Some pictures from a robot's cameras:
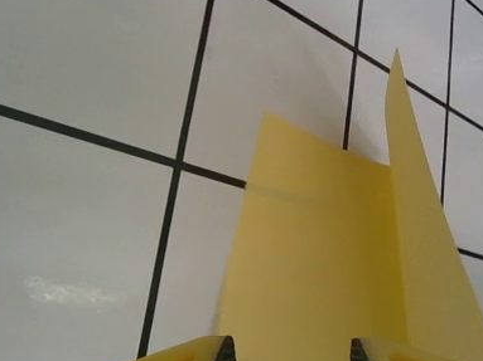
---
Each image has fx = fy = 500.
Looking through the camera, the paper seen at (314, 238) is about 260 mm away.
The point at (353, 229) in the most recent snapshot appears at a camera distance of 278 mm.
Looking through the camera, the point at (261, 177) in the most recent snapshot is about 244 mm away.
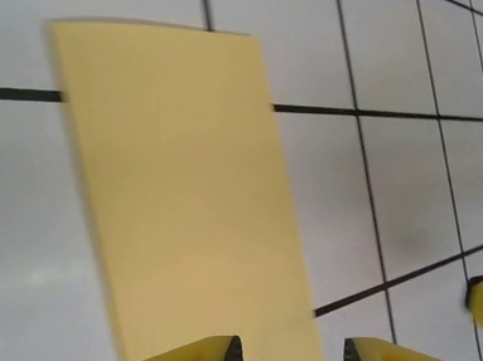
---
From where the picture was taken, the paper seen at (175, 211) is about 195 mm away.
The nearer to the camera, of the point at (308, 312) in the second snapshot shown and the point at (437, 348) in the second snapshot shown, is the point at (308, 312) in the second snapshot shown.
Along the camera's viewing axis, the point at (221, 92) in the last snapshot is 218 mm out.
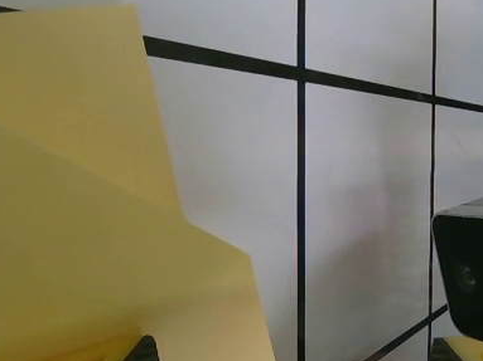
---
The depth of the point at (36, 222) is 81 mm.
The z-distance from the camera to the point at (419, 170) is 206 mm.
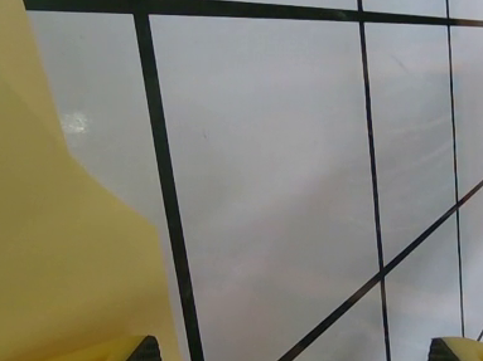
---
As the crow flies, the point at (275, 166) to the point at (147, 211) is 46 mm.
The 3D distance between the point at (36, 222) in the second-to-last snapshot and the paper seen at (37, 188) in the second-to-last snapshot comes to 5 mm.
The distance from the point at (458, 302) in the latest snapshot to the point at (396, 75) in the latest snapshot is 149 mm.
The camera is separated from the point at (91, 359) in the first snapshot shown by 190 mm.
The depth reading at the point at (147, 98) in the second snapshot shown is 194 mm.
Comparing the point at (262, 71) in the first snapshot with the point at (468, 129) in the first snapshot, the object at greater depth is the point at (468, 129) in the first snapshot.
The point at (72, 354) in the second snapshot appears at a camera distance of 162 mm.
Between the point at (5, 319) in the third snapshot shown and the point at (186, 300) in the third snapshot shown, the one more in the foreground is the point at (5, 319) in the third snapshot shown.
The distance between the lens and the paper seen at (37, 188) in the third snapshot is 82 mm.
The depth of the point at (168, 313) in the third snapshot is 100 mm.
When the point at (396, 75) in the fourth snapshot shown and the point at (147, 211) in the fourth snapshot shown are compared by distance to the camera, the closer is the point at (147, 211) in the fourth snapshot shown.
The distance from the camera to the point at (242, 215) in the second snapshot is 216 mm.
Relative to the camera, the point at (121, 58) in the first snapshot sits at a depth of 208 mm.
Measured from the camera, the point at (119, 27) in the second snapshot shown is 191 mm away.
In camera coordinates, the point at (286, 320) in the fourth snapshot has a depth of 148 mm.
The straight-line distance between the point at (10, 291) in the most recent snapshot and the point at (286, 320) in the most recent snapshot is 84 mm.
